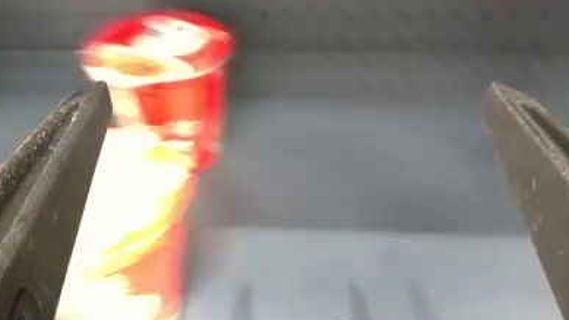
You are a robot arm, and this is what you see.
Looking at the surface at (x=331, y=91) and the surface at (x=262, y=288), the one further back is the surface at (x=331, y=91).
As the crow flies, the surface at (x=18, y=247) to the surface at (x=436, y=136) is 423mm.
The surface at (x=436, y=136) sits 452mm from the camera.
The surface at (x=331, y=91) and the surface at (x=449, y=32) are 121mm apart.
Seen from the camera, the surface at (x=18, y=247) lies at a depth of 72mm.
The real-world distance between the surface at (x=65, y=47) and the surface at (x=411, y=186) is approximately 339mm.
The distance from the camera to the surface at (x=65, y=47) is 435mm.
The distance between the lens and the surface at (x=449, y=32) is 436mm.
